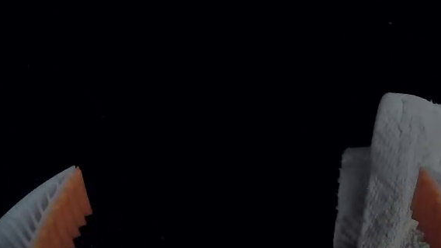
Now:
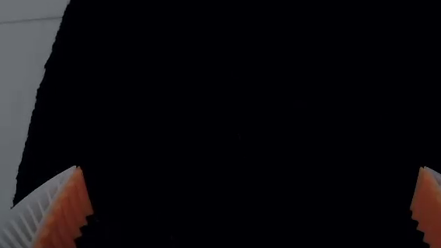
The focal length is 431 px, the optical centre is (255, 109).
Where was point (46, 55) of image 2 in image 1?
out of view
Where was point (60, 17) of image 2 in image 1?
out of view
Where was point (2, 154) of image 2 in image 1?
out of view
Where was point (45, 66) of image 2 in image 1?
out of view
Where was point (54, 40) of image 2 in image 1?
out of view
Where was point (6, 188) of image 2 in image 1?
out of view
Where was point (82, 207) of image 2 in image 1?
on the gripper
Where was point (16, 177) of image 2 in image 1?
out of view
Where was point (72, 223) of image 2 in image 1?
on the gripper
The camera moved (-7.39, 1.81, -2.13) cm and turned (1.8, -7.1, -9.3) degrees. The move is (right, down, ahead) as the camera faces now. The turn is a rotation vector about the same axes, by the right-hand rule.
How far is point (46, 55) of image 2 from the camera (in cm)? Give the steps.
Same point in image 1: out of view, so can't triangulate
Depth ≈ 25.7 cm
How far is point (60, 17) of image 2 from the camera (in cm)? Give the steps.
Same point in image 1: out of view, so can't triangulate
Depth ≈ 27.1 cm
